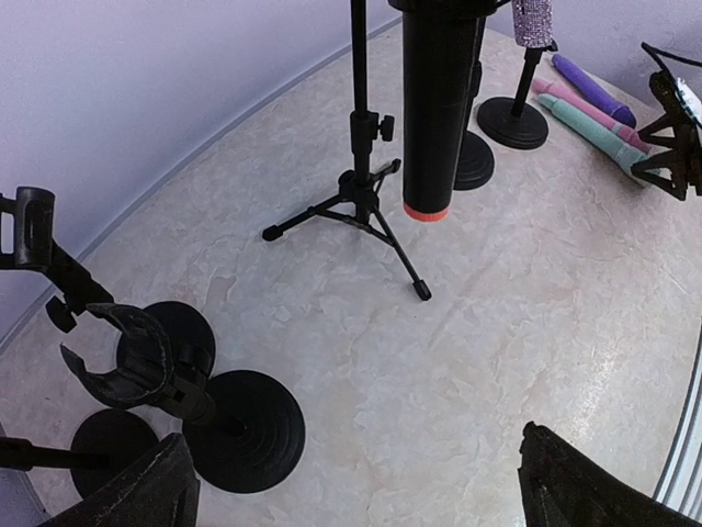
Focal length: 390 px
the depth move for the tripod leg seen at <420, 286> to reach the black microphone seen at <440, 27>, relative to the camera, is closer
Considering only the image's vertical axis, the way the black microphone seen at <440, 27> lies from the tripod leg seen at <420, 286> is up.
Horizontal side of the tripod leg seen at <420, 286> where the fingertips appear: left
